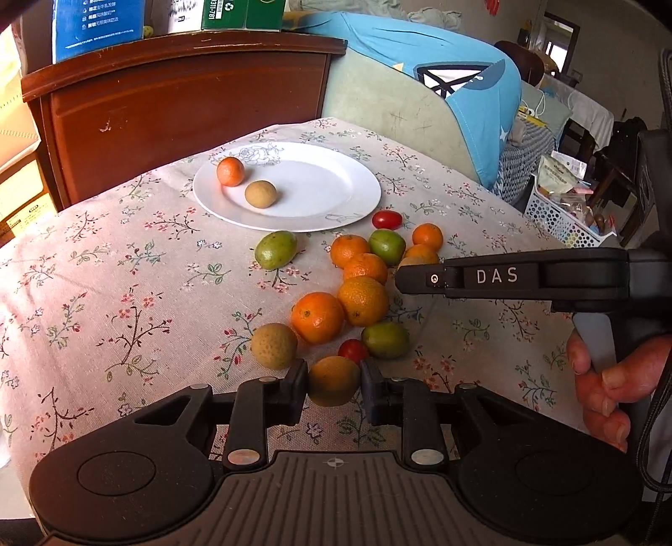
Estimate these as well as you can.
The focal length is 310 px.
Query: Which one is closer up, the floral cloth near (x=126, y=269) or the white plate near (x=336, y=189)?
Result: The floral cloth
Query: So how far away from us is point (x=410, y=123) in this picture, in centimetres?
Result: Roughly 43.9 centimeters
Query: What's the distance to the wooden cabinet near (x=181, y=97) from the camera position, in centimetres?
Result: Roughly 30.2 centimeters
